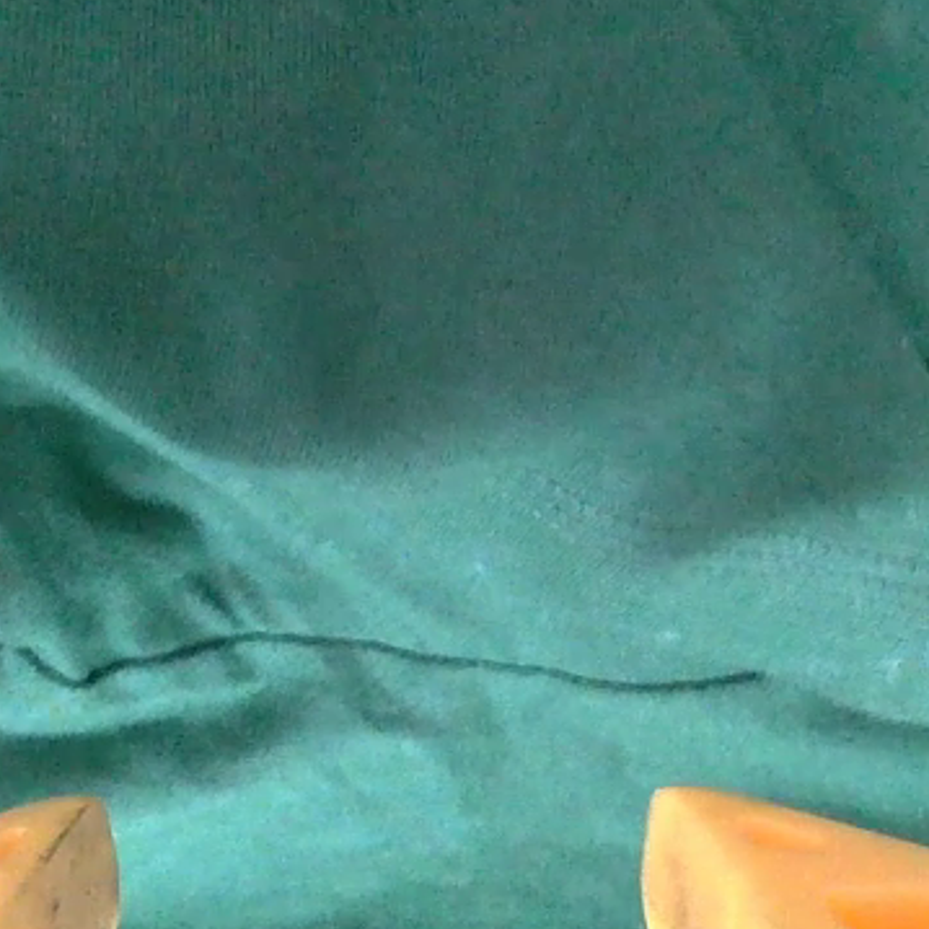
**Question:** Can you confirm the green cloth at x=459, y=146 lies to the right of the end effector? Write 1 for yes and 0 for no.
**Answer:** 1

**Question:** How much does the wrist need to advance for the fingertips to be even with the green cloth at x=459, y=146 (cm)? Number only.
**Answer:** 5.3

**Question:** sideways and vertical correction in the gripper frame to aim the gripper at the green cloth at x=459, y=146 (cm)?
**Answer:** 1.0 right, 5.4 up

